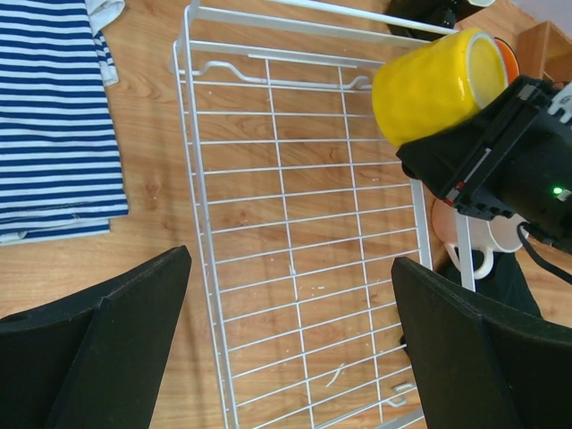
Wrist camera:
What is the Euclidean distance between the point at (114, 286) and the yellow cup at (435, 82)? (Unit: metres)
Approximately 0.268 m
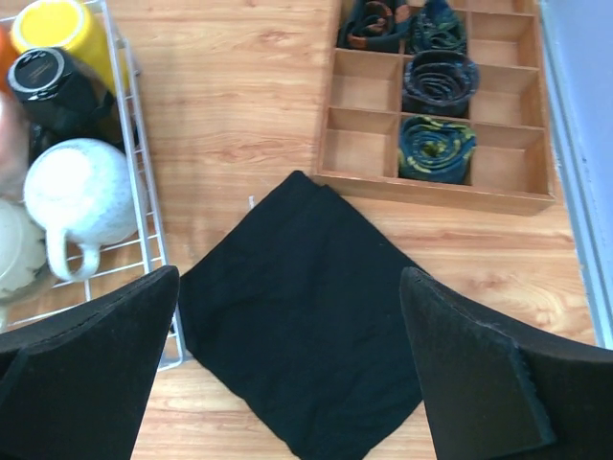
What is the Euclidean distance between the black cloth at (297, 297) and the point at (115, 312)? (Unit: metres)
Approximately 0.295 m
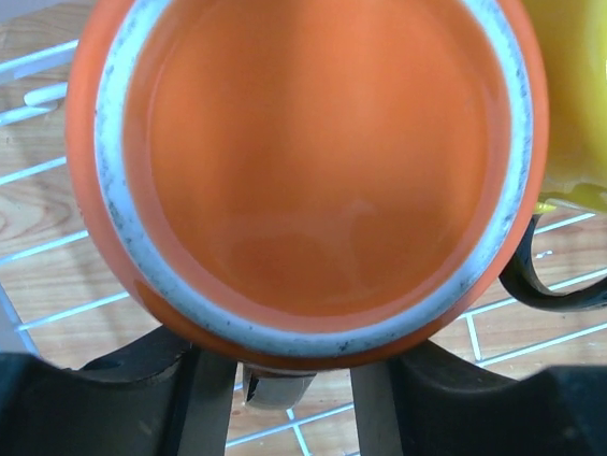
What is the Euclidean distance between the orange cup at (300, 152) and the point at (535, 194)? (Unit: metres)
Approximately 0.041 m
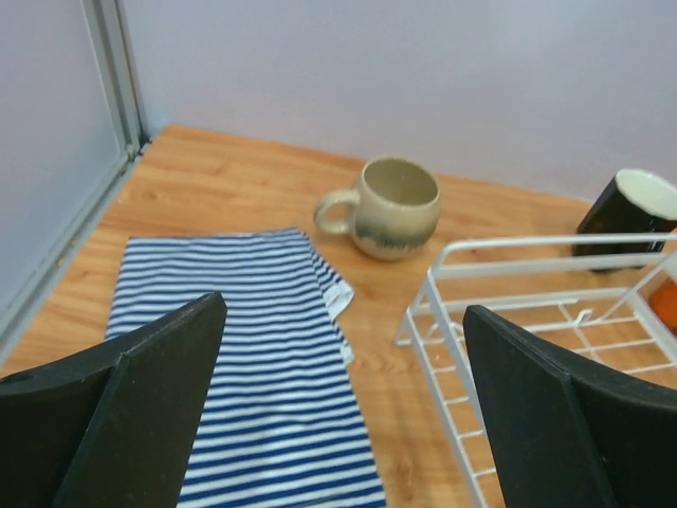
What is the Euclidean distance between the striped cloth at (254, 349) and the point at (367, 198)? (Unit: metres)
Approximately 0.176 m
